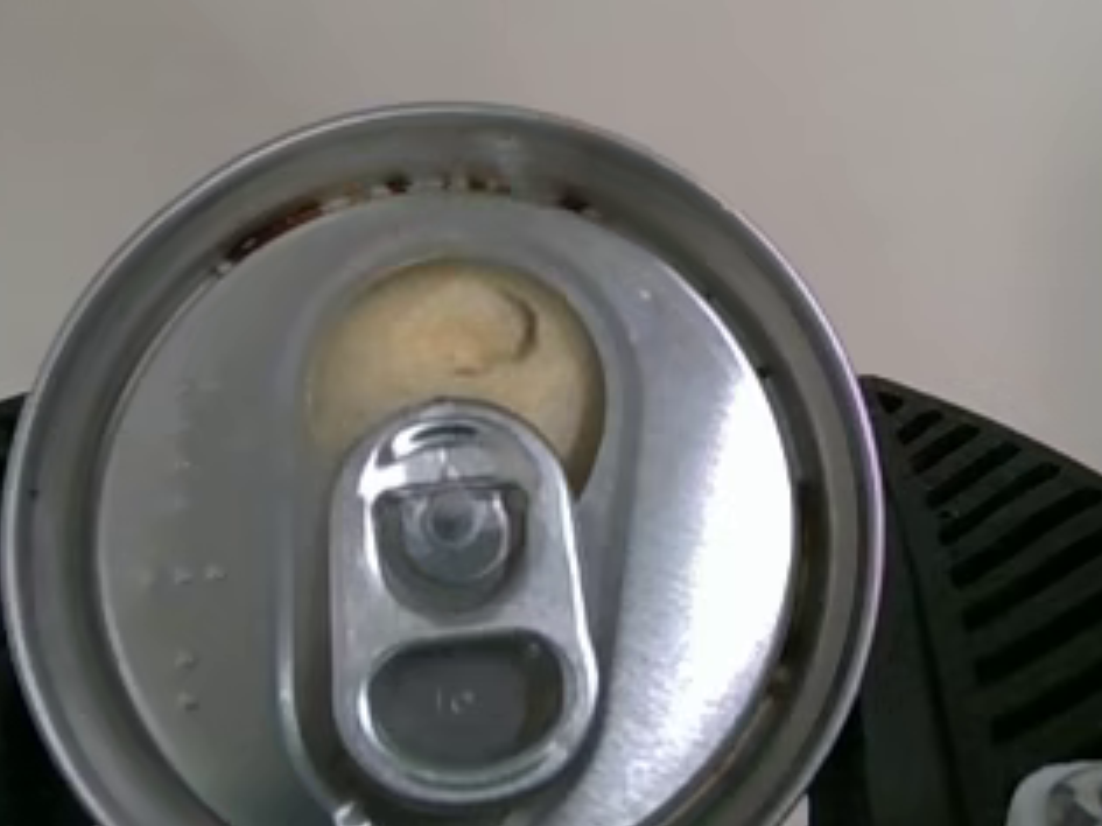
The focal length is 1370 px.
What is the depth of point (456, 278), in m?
0.102
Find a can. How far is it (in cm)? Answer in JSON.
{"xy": [439, 523], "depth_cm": 9.3}
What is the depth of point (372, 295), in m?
0.101
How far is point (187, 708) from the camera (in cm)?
9.1
